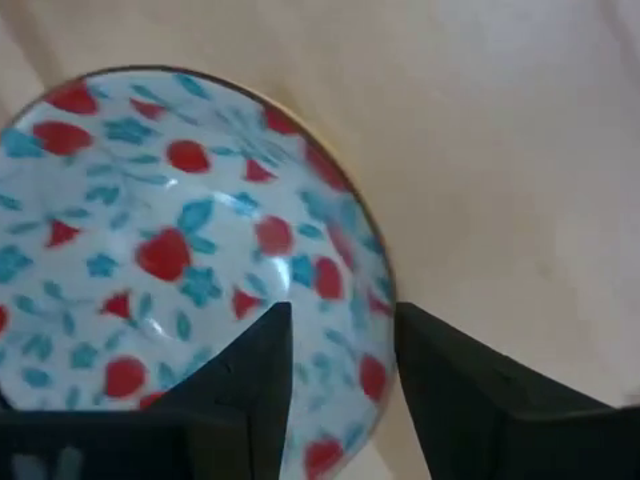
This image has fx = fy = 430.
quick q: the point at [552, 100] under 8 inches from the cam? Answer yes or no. Yes.
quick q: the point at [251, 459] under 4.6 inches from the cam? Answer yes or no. Yes.
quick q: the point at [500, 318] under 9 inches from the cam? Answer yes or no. Yes.
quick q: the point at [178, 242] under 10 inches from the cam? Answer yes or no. Yes.
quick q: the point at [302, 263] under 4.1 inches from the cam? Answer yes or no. No.
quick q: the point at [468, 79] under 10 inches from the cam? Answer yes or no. Yes.
